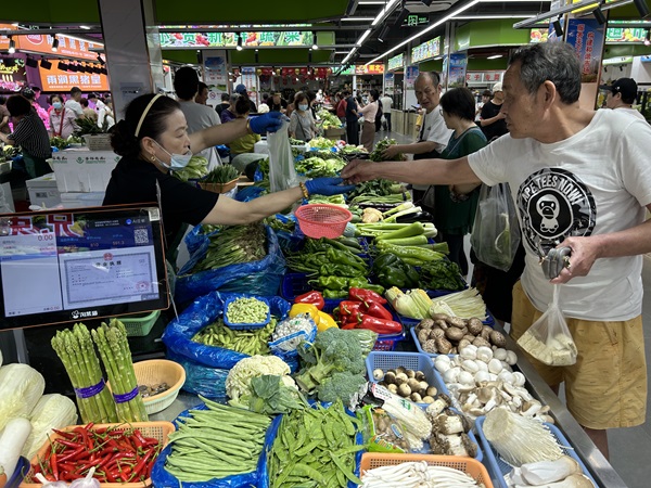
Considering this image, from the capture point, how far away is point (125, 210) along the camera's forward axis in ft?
6.39

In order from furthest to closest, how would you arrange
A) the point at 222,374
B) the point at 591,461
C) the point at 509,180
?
the point at 509,180 > the point at 222,374 > the point at 591,461

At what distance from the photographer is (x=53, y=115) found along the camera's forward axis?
554 inches

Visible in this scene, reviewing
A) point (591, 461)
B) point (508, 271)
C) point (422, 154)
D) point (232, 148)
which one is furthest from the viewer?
point (232, 148)

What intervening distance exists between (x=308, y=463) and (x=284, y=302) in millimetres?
1122

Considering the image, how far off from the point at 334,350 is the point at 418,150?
4.05 m

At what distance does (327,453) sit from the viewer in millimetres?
1617

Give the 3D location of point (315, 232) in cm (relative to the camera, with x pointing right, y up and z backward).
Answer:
(-7, 8, -310)

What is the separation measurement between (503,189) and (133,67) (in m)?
3.69

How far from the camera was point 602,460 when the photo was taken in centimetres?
172

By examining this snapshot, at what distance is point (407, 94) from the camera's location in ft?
85.8

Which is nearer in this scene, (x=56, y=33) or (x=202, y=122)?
(x=202, y=122)

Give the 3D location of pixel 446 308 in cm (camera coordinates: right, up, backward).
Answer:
(71, -38, -275)

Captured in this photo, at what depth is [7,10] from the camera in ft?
21.2

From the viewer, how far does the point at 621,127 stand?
6.23 ft

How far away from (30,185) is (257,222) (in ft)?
14.0

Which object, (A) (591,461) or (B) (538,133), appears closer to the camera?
(A) (591,461)

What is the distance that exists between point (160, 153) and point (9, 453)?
5.01 feet

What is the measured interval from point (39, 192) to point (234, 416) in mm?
5481

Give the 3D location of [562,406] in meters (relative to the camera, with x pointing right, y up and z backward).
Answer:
(1.04, -0.71, -2.04)

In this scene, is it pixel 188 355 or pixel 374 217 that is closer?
pixel 188 355

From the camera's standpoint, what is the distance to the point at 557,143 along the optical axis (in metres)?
2.05

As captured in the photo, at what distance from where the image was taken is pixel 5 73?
1853cm
